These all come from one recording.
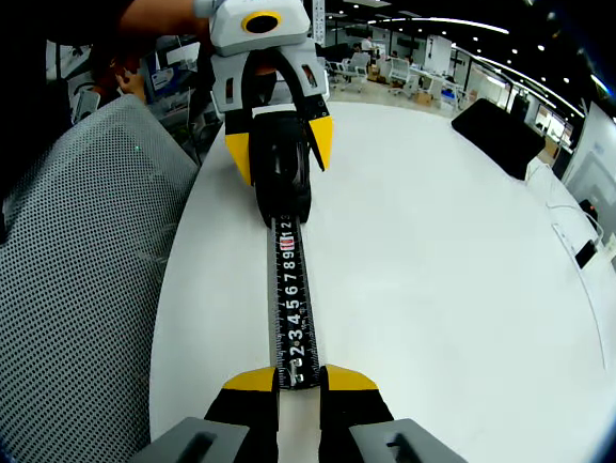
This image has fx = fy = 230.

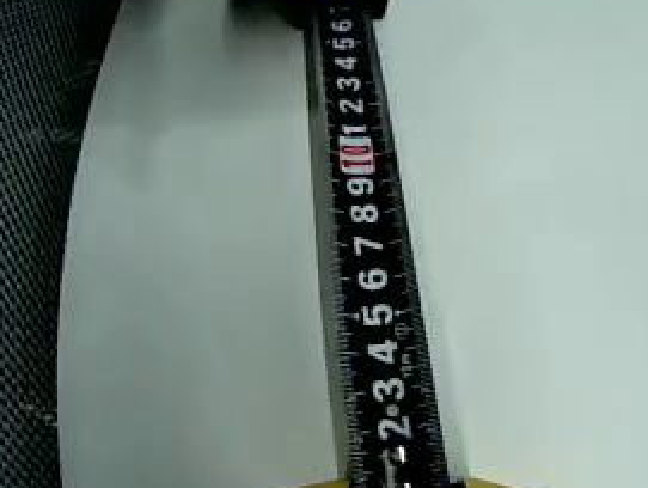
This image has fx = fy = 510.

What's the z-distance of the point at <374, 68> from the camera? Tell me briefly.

Maybe 16.0 cm.

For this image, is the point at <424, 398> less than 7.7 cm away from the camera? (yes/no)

No

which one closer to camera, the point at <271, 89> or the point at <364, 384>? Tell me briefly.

The point at <364, 384>.

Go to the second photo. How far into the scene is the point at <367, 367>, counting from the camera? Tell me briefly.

Roughly 11.9 cm from the viewpoint.

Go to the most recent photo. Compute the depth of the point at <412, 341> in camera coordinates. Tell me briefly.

Roughly 11.9 cm from the viewpoint.

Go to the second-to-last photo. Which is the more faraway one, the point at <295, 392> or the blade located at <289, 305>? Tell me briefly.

The blade located at <289, 305>, by depth.

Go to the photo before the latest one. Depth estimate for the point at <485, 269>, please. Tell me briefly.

Estimated at 16.6 cm.

